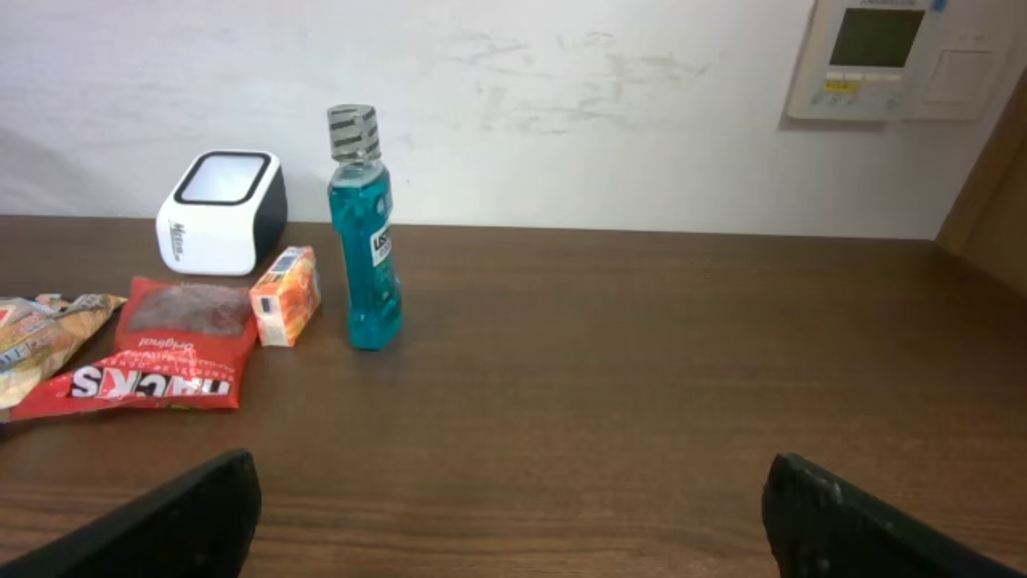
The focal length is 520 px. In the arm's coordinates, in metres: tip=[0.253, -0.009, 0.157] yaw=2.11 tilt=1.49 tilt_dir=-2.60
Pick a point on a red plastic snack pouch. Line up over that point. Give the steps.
Red plastic snack pouch: at (186, 326)
Where the gripper would land: below the image
Offset right in the image: about -0.226 m
Offset up in the image: about 0.239 m
Image right, in the arm's axes = (cos(yaw), sin(yaw)) = (cos(2.11), sin(2.11)) = (-0.513, 0.858)
Image up, in the arm's axes = (-sin(yaw), cos(yaw)) = (-0.858, -0.513)
Move = offset right * image right + offset up * image up = -0.226 * (-0.513, 0.858) + 0.239 * (-0.858, -0.513) = (-0.089, -0.317) m
New position = tip + move = (0.253, -0.009) + (-0.089, -0.317) = (0.164, -0.326) m
Distance to move = sqrt((-0.089)^2 + (-0.317)^2) = 0.329 m
Lined up before moving (within 0.02 m)? 0.329 >= 0.02, so no
